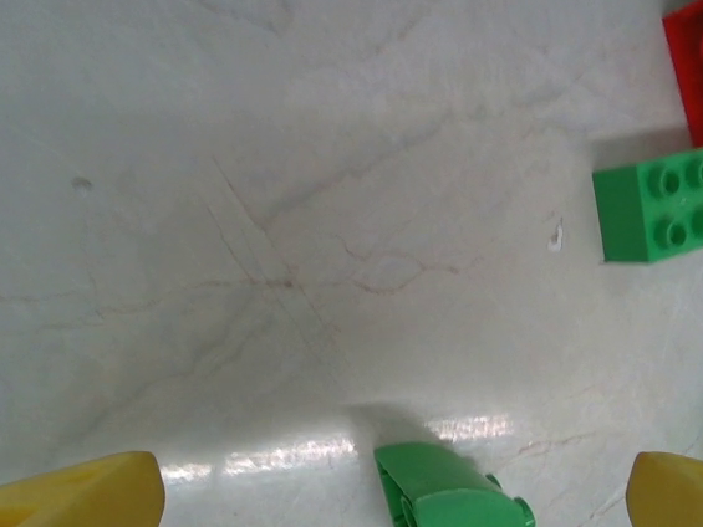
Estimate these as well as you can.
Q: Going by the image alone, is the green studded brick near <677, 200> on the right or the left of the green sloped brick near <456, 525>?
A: Right.
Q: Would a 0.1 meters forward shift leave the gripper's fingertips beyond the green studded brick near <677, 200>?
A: Yes.
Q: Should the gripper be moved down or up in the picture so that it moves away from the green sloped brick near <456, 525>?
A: Up.
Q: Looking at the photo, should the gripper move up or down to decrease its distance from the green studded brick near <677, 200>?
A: Up.
